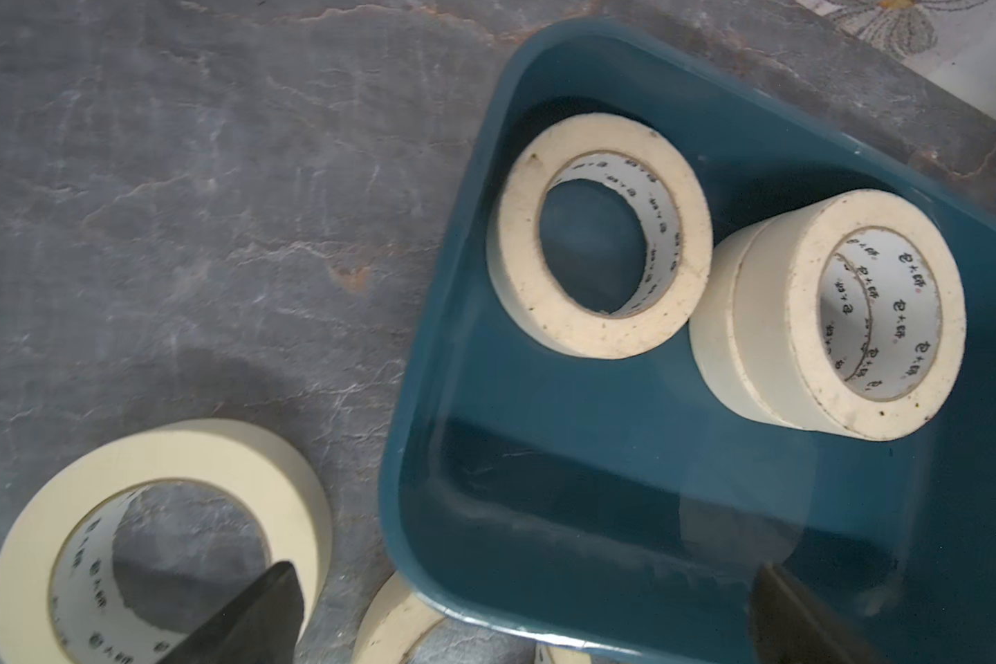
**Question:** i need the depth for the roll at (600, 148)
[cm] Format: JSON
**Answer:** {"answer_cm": 23.1}

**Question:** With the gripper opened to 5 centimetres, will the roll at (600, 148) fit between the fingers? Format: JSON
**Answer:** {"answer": false}

